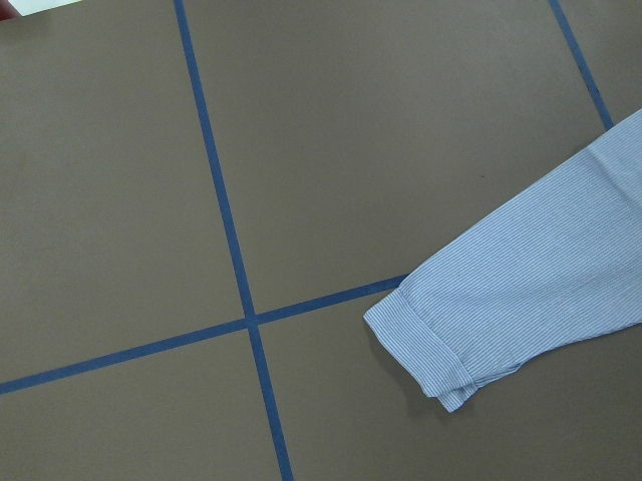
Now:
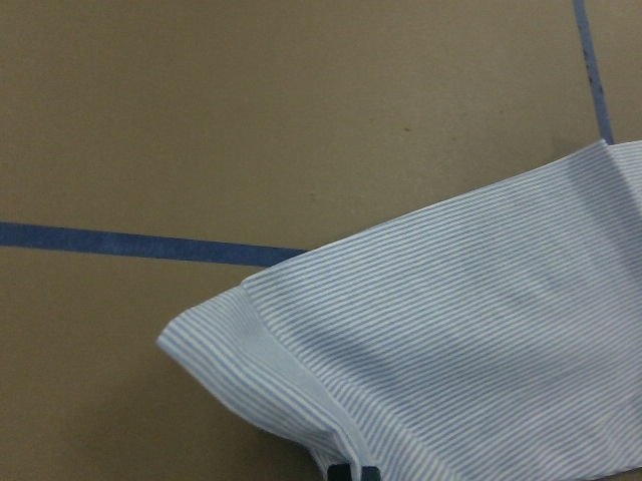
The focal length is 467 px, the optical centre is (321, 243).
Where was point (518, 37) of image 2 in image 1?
[528, 78]
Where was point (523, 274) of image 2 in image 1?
[551, 235]
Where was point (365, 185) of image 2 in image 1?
[453, 212]
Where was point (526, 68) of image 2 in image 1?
[537, 99]
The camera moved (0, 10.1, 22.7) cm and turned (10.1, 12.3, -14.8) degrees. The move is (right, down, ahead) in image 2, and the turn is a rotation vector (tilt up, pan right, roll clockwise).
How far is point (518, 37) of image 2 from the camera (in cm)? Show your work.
Match in image 1: (528, 78)
Lens distortion: small
Corrected for the turn = (528, 78) rotated by (-10.1, -12.3, 14.8) degrees = (434, 213)
Disparity in y = 213 − 37 = 176 px
Pixels from centre = 213 − 243 = -30 px
Depth = (focal length × move down − pixels from centre × move ahead) ÷ disparity = (467 × 10.1 − (-30) × 22.7) ÷ 176 = (4716.7 − (-681)) ÷ 176 = 5397.7 ÷ 176 = 30.7 cm
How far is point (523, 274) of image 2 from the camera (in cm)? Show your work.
Match in image 1: (551, 235)
Lens distortion: small
Corrected for the turn = (551, 235) rotated by (-10.1, -12.3, 14.8) degrees = (426, 359)
Disparity in x = 426 − 523 = -97 px
Pixels from centre = 426 − 321 = 105 px
Depth = (focal length × move right − pixels from centre × move ahead) ÷ disparity = (467 × 0 − 105 × 22.7) ÷ (-97) = (0 − 2383.5) ÷ (-97) = -2383.5 ÷ (-97) = 24.6 cm
